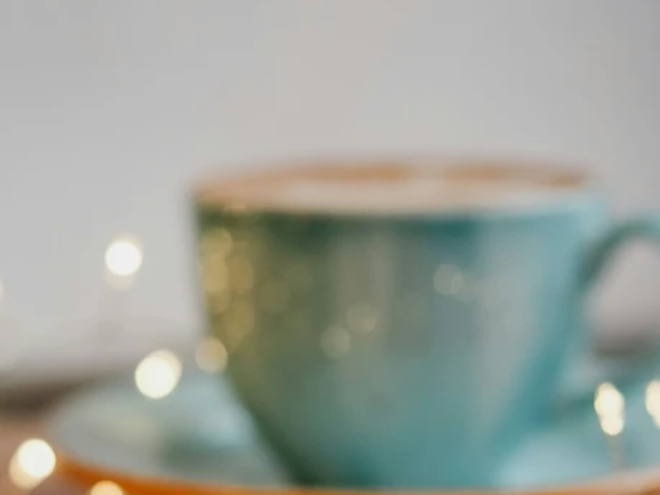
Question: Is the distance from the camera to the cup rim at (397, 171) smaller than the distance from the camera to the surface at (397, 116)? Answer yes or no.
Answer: yes

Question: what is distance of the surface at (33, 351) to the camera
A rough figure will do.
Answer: about 66 cm

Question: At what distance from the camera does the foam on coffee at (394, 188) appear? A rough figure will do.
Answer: about 53 cm

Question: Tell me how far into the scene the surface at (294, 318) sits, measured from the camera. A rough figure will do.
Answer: about 48 cm

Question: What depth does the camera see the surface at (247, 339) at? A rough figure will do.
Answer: about 49 cm

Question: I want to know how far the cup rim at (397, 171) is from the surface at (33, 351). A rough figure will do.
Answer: about 16 cm

